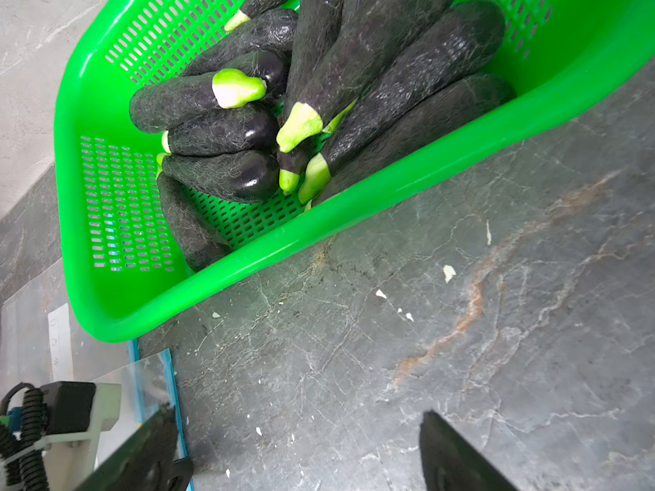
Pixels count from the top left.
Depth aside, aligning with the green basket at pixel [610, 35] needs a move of 4.1 inches to the right and 4.2 inches up.
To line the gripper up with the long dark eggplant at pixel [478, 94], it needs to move 3.9 inches to the right.
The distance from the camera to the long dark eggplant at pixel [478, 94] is 6.4 inches.
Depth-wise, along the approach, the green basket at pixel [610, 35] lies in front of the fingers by 2.3 inches.
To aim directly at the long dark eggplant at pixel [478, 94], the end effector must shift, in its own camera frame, up.
